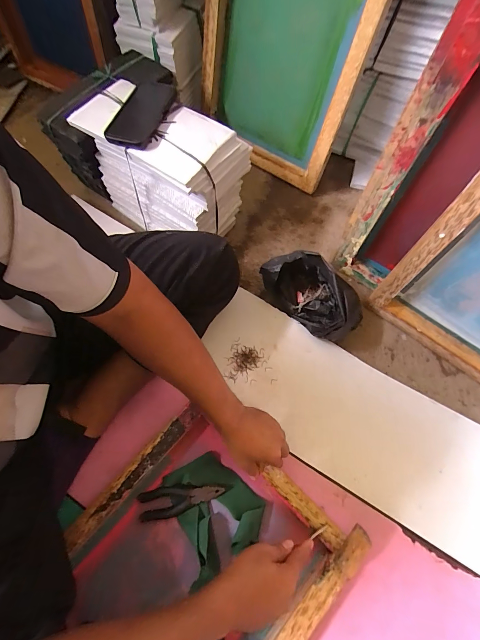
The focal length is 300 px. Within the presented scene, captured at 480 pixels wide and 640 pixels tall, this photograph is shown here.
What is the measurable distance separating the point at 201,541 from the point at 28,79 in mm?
1253

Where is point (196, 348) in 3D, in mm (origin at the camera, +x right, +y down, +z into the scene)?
(-60, 39, 411)

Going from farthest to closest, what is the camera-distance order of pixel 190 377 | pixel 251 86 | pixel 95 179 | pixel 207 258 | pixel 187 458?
pixel 251 86 → pixel 95 179 → pixel 187 458 → pixel 207 258 → pixel 190 377

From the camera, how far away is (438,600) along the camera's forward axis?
479 mm

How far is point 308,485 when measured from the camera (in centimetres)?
53.3

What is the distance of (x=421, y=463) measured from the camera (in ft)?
1.752

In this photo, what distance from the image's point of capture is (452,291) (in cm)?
52.9

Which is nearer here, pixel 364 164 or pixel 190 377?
pixel 190 377

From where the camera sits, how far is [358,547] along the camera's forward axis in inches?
18.05

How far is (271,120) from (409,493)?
904 millimetres

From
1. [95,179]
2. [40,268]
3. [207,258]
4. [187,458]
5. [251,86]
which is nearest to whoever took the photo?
[40,268]

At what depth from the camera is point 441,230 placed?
43.4 centimetres

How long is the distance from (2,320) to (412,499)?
0.656 meters

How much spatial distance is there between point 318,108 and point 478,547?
915mm

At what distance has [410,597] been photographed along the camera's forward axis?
1.579 ft

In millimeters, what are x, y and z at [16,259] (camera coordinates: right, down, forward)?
(-184, -49, 244)

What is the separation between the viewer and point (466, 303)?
0.528 metres

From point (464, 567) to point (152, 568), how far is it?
20.20 inches

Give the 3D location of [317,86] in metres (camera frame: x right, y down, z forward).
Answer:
(0.178, -0.537, 0.684)

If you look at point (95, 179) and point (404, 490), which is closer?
point (404, 490)

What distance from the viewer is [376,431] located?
554mm

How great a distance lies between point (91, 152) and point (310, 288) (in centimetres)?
54.4
